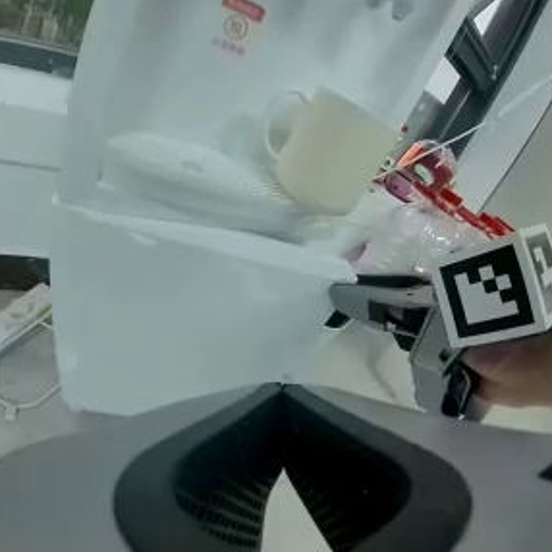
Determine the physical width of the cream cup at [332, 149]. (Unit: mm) Around 109 mm across.
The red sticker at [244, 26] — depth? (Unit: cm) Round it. Looks like 20 cm.
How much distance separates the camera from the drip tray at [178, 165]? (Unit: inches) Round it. Roughly 8 in from the viewpoint.
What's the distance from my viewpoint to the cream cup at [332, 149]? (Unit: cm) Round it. The depth is 22 cm.
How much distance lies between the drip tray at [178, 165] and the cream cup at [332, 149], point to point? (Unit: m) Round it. Estimated: 0.12 m.
